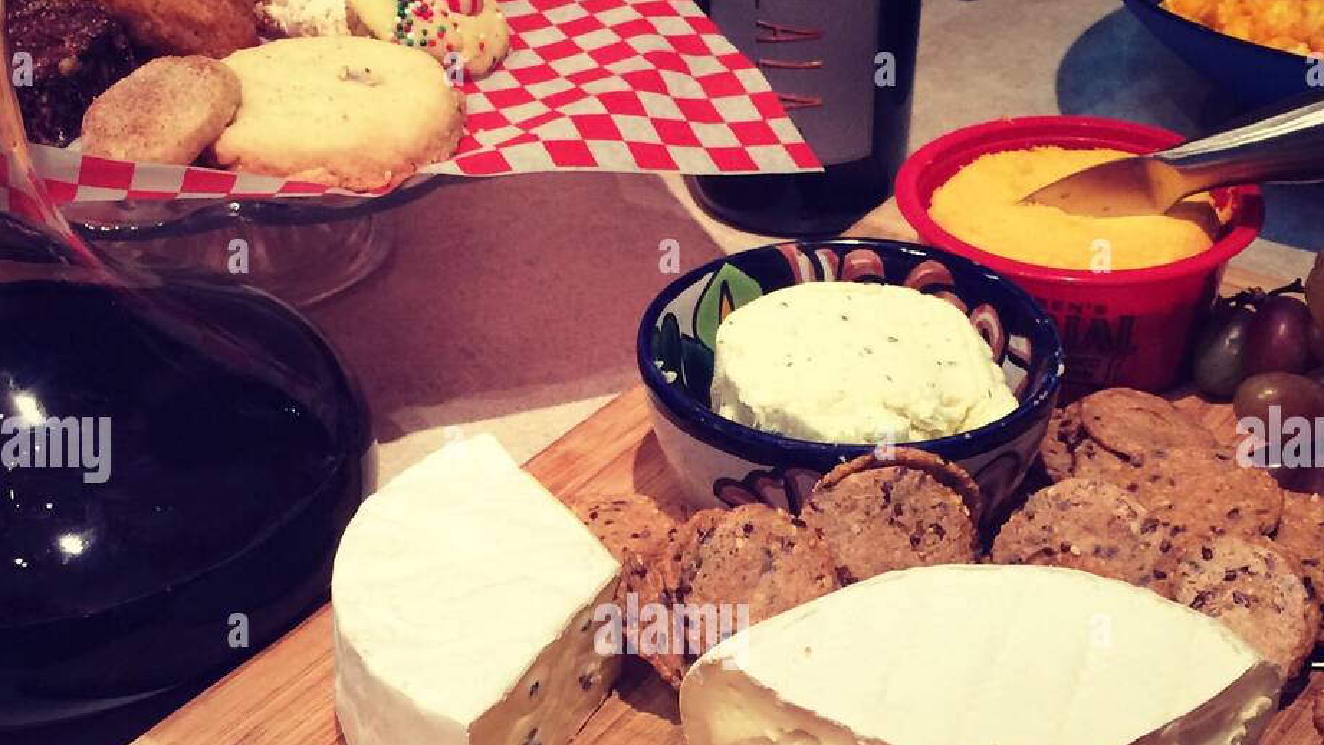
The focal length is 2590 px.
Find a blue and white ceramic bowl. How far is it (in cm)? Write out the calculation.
Pixel: (795, 459)
Opposite edges: (647, 380), (1058, 355)
Span in pixels = sqrt((1058 - 647)**2 + (380 - 355)**2) = 412 px
True span ~ 10.7 cm
Distance from the camera = focal length * true span / span in pixels = 2590 * 10.7 / 412 = 67.3 cm
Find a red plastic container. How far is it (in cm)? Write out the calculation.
Pixel: (1088, 299)
Opposite edges: (933, 140), (1192, 331)
Span in pixels = sqrt((1192 - 933)**2 + (331 - 140)**2) = 322 px
True span ~ 8.8 cm
Distance from the camera = focal length * true span / span in pixels = 2590 * 8.8 / 322 = 70.8 cm
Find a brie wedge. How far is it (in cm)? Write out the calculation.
Pixel: (979, 712)
Opposite edges: (685, 724), (1272, 705)
Span in pixels = sqrt((1272 - 685)**2 + (724 - 705)**2) = 587 px
True span ~ 13.6 cm
Distance from the camera = focal length * true span / span in pixels = 2590 * 13.6 / 587 = 60.0 cm
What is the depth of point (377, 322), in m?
0.794
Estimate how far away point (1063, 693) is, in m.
0.594
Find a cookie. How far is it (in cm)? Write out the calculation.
Pixel: (339, 112)
Opposite edges: (237, 112), (463, 112)
Span in pixels = 463 - 237 = 226 px
True span ~ 6.2 cm
Distance from the camera = focal length * true span / span in pixels = 2590 * 6.2 / 226 = 71.1 cm
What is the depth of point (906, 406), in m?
0.641
